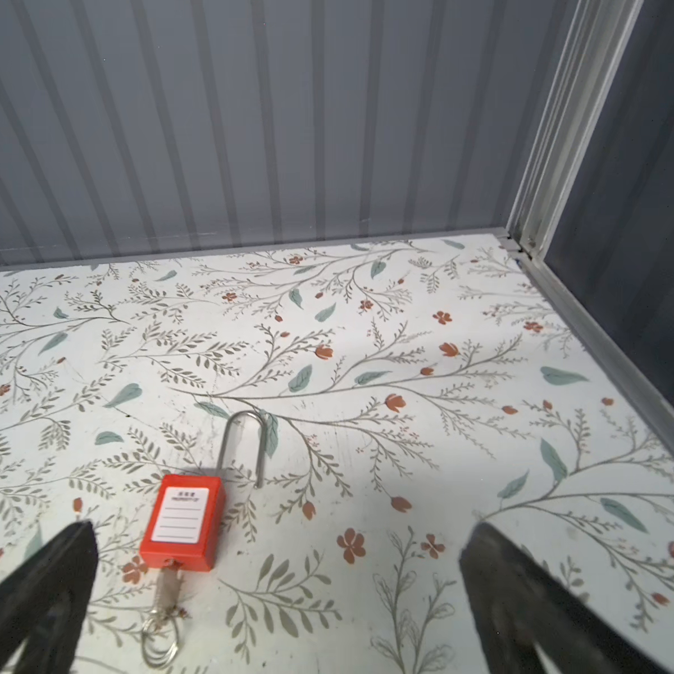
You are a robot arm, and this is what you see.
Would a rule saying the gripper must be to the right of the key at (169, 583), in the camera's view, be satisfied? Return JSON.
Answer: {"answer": "yes"}
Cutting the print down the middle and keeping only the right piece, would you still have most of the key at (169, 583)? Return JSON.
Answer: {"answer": "no"}
